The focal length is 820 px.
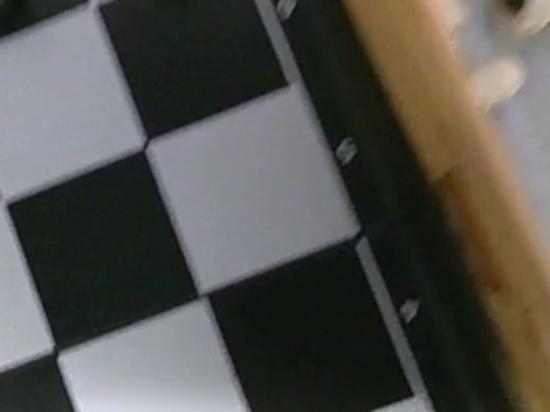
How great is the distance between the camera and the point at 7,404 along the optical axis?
0.156 meters

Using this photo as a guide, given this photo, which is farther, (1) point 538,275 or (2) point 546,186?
(2) point 546,186

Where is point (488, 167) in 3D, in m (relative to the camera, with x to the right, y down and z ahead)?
(0.030, -0.005, 0.121)

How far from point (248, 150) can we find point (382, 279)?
0.036 m

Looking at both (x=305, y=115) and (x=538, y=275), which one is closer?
(x=538, y=275)

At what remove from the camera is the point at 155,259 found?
0.160 meters

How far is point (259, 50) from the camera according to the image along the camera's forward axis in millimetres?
165

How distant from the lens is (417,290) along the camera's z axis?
160 millimetres

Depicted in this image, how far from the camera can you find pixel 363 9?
157 millimetres

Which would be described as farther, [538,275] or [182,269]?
[182,269]

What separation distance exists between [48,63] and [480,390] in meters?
0.107

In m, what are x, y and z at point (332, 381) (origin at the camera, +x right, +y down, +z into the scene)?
(0.011, 0.034, 0.157)

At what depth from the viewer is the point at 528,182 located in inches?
6.81

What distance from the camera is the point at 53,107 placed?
164 millimetres

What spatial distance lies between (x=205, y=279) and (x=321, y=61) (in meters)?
0.049

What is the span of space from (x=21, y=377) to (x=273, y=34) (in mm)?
85

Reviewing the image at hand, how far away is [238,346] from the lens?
15.8cm

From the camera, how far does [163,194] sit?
16.2 cm

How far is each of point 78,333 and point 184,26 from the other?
66 millimetres

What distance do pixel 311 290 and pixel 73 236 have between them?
4.8cm

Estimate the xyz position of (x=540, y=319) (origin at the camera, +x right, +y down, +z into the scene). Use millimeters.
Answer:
(41, 18, 131)
